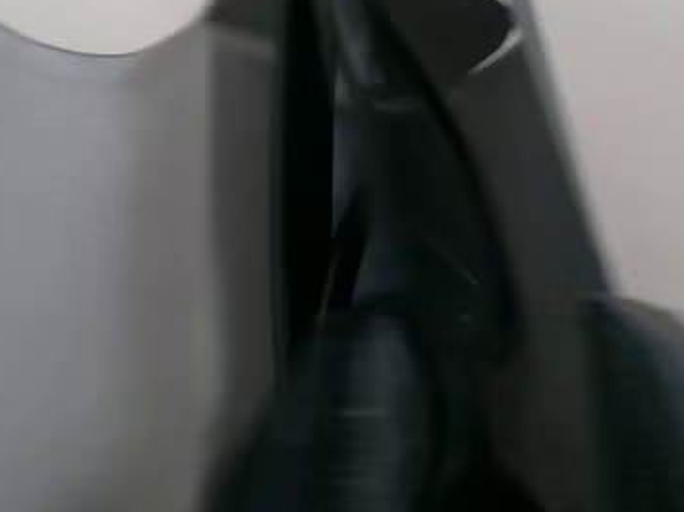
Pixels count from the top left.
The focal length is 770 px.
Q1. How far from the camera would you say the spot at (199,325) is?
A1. approximately 11 cm

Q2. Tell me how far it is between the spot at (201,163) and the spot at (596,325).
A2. approximately 7 cm

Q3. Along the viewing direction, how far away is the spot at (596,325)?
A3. approximately 8 cm

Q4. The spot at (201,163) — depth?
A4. approximately 13 cm

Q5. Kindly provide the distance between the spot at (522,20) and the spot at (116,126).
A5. approximately 9 cm

